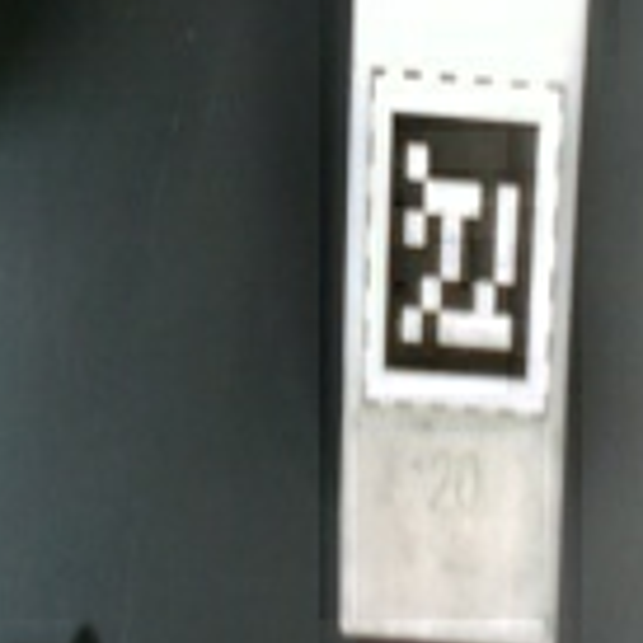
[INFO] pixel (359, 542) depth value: 0.10 m
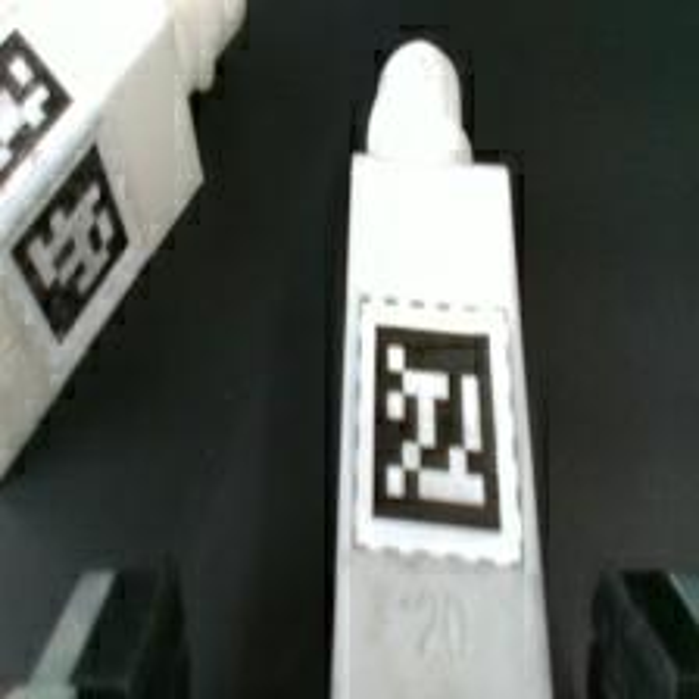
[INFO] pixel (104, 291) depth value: 0.11 m
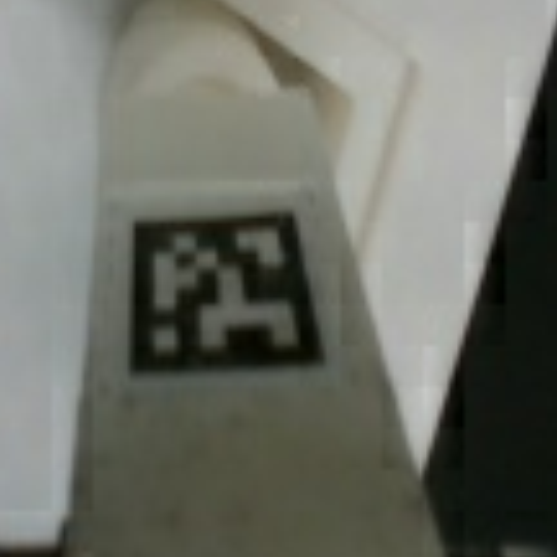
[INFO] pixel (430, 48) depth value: 0.14 m
